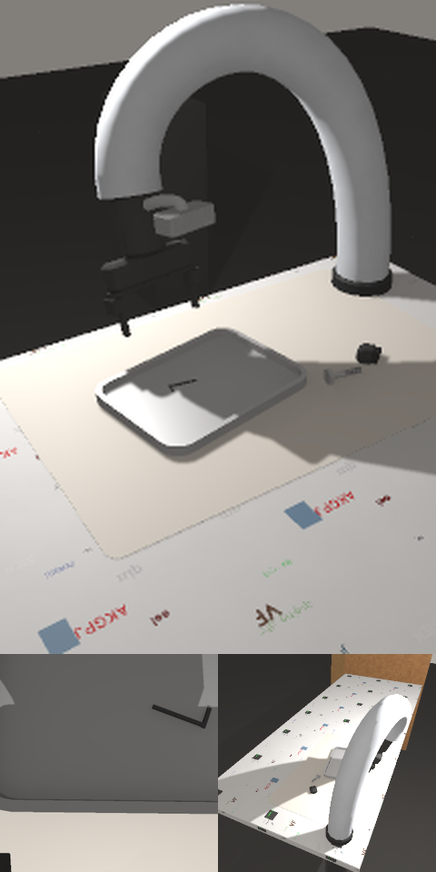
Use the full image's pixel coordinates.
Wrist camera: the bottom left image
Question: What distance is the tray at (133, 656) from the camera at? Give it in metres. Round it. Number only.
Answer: 0.18

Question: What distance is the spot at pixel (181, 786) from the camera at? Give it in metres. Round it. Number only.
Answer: 0.17

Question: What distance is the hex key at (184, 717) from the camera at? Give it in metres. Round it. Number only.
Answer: 0.17

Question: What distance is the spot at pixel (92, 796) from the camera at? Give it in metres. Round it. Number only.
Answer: 0.17

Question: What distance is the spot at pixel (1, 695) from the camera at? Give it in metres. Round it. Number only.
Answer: 0.18

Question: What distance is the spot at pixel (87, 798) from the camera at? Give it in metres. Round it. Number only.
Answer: 0.17

